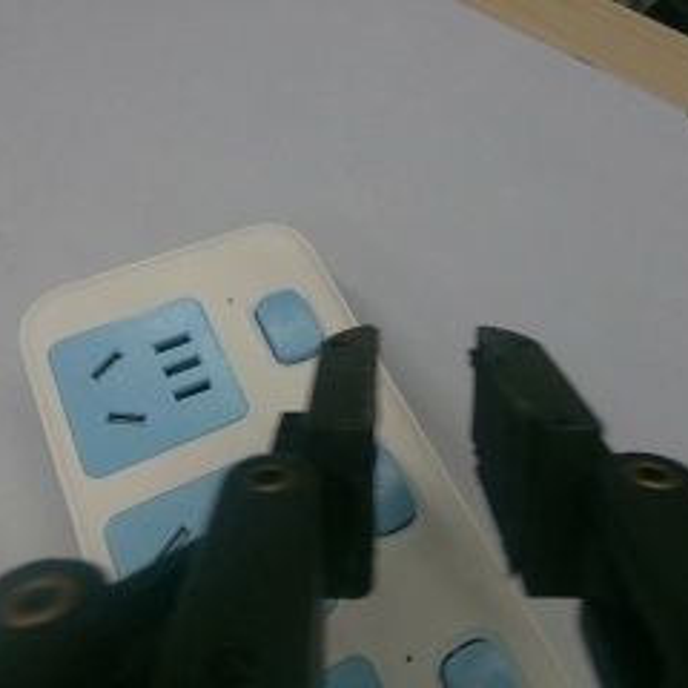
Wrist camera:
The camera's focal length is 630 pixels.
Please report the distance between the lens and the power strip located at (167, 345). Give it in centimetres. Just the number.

13.7

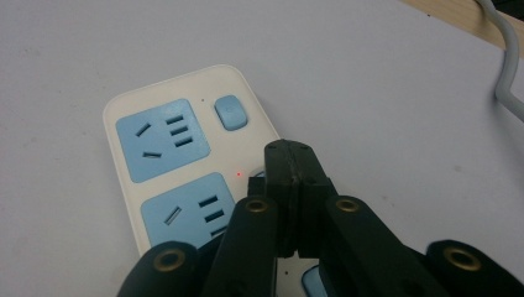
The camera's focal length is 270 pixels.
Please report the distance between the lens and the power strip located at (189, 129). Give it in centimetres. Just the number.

12.1

